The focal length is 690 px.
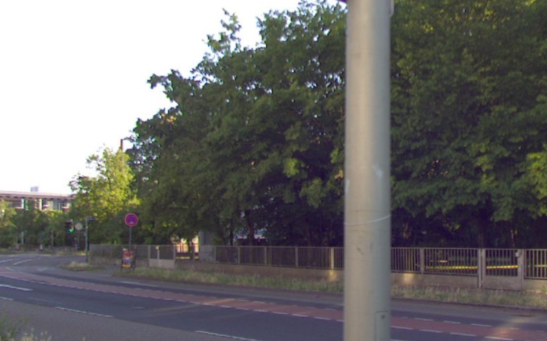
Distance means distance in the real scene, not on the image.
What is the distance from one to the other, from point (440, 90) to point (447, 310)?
20.3ft

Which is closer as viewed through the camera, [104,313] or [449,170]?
[104,313]

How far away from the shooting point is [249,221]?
3257 cm

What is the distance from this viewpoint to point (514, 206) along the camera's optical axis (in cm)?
1871

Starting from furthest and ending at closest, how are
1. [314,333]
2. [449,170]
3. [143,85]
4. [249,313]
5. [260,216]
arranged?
1. [143,85]
2. [260,216]
3. [449,170]
4. [249,313]
5. [314,333]

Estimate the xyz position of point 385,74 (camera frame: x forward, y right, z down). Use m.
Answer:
(3.40, 0.56, -0.46)

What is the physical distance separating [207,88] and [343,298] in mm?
13252

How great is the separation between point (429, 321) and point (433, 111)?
780cm

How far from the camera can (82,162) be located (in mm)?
57696

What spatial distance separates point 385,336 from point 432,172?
35.7 ft

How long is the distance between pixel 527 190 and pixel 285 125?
10620 mm

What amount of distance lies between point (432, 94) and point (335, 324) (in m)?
8.95

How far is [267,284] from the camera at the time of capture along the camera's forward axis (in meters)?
24.5

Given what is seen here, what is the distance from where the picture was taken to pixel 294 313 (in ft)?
49.5

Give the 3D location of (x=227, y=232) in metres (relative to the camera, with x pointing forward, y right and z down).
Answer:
(34.18, -2.13, 2.96)

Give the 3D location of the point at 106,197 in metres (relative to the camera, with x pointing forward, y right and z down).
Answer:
(55.10, -12.56, 2.06)

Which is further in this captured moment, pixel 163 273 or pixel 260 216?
pixel 163 273

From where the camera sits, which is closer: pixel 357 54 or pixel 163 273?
pixel 357 54

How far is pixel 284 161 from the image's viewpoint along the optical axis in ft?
75.8

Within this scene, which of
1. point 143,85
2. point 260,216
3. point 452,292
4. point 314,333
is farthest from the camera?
point 143,85

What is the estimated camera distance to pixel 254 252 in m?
33.2

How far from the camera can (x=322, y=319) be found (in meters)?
13.8

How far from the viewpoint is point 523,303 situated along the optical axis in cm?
1550
